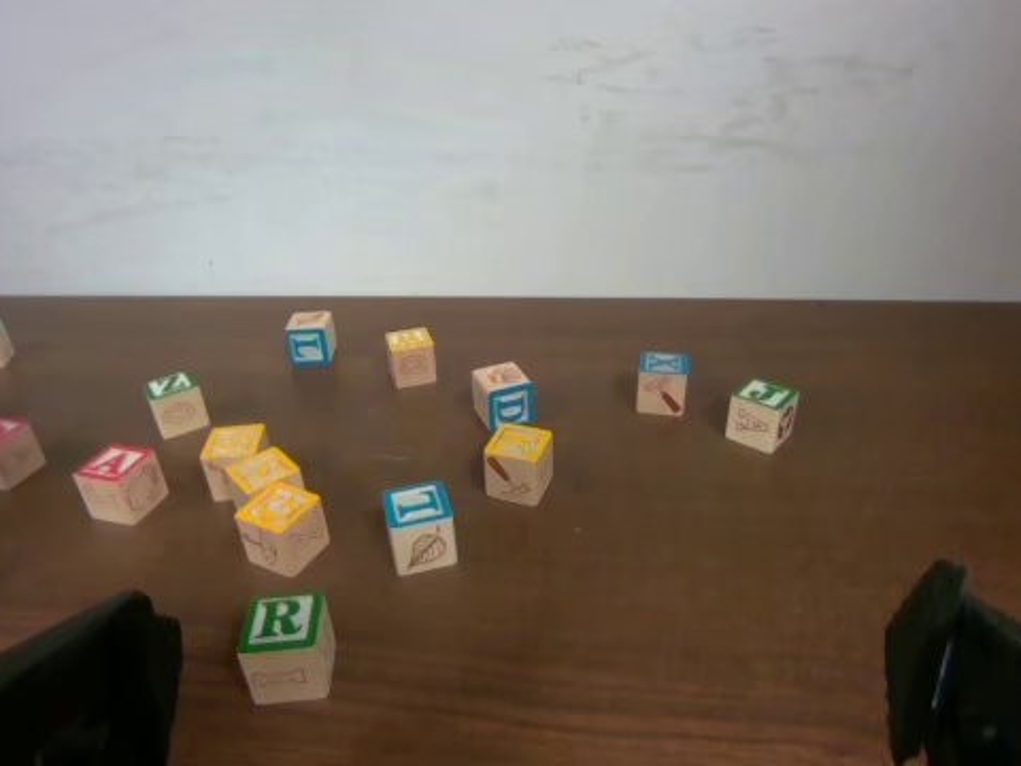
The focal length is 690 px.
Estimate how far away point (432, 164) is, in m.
0.59
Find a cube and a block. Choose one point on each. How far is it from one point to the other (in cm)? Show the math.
Cube: pixel (762, 415), depth ≈ 41.3 cm
Block: pixel (283, 652), depth ≈ 26.6 cm
Difference across the image ≈ 25.6 cm
Depth difference = 41.3 - 26.6 = 14.7 cm
Straight-line distance = √(difference across the image² + depth difference²) = √(25.6² + 14.7²) = 29.5 cm
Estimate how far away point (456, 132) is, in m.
0.58
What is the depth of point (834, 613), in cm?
30.7
